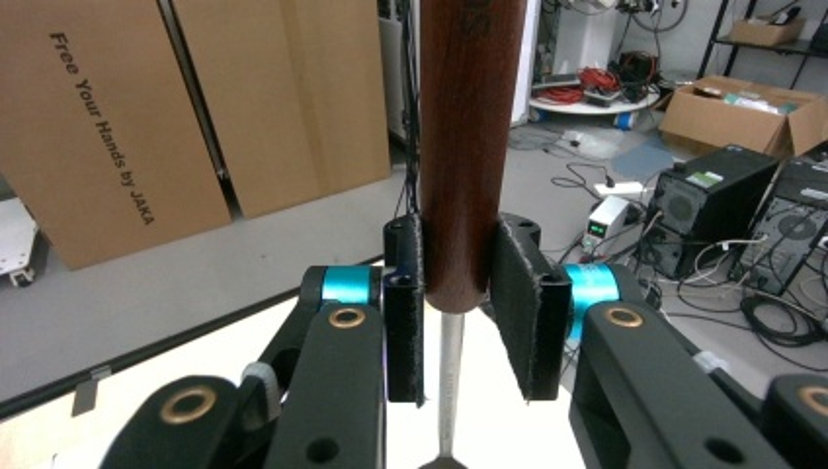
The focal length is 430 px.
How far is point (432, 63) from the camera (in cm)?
7.9
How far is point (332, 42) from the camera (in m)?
1.715
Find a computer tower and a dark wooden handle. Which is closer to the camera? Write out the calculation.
Computer tower: pixel (791, 219), depth ≈ 124.2 cm
Dark wooden handle: pixel (469, 28), depth ≈ 7.3 cm
Compare the depths: 7.3 < 124.2
Answer: dark wooden handle
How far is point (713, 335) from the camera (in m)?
1.266
